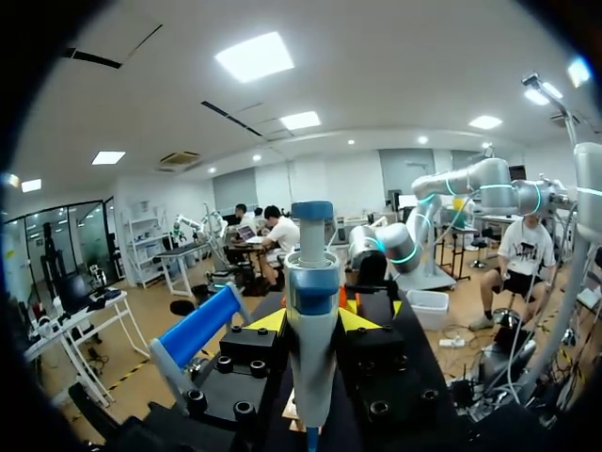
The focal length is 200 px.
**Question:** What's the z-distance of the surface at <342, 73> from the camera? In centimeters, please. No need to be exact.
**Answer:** about 167 cm

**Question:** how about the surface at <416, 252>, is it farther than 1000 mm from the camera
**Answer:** nope

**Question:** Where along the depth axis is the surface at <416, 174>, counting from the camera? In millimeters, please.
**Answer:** about 4978 mm

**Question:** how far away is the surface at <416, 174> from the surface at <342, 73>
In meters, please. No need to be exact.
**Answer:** about 4.24 m

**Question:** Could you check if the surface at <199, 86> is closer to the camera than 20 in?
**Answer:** nope

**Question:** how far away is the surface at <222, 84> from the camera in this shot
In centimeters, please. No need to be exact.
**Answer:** about 151 cm

